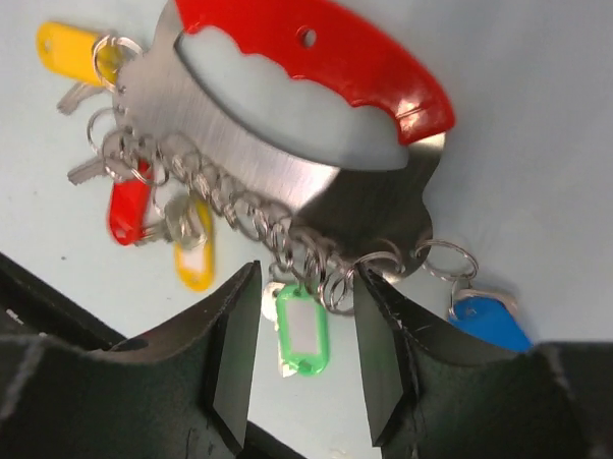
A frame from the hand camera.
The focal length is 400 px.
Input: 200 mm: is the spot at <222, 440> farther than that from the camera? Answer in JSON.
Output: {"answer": false}
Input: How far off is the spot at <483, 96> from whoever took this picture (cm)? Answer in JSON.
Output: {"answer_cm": 13.3}
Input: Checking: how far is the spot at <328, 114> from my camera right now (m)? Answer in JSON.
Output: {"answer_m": 0.153}
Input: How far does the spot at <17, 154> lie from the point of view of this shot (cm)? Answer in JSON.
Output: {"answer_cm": 22.0}
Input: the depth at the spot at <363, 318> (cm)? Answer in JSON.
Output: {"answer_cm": 12.3}
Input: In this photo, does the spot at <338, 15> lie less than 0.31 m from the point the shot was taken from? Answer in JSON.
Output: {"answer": true}
